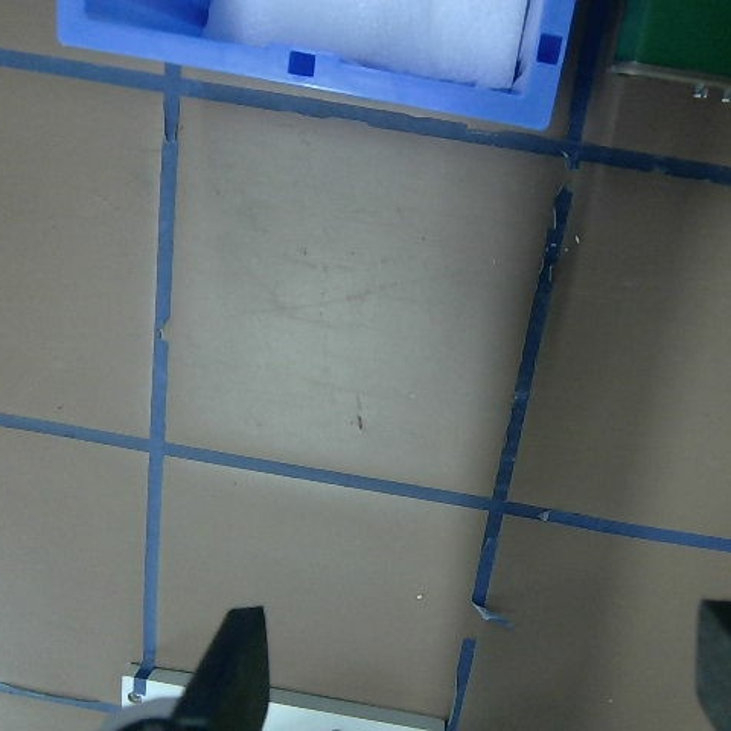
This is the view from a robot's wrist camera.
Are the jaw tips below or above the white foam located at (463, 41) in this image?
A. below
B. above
A. below
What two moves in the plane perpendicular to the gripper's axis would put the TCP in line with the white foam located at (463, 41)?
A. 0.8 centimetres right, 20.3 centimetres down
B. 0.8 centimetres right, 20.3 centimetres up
B. 0.8 centimetres right, 20.3 centimetres up
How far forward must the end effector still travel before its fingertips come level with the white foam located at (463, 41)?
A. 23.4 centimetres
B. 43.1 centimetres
A. 23.4 centimetres
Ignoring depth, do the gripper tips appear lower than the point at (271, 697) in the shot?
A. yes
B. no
B. no
